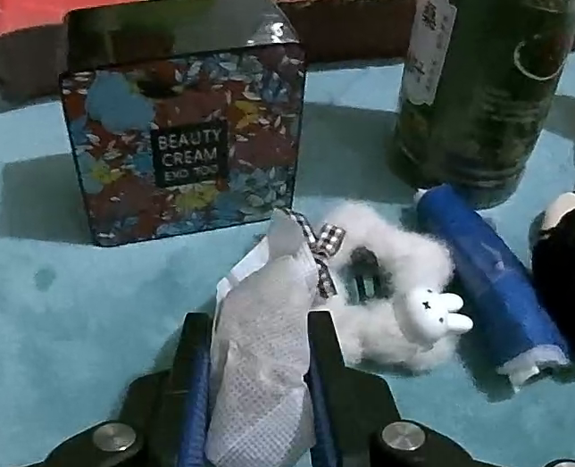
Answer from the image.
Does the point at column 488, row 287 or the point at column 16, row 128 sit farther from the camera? point at column 16, row 128
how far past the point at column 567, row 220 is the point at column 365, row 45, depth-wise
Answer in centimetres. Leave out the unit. 10.7
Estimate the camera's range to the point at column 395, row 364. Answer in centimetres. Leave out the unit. 15.1
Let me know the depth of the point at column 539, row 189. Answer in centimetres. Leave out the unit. 21.1
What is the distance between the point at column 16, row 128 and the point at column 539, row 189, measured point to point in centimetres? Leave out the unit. 22.2
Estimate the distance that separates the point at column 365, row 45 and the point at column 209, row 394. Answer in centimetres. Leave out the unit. 20.7
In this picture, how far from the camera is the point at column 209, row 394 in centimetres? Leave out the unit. 10.0
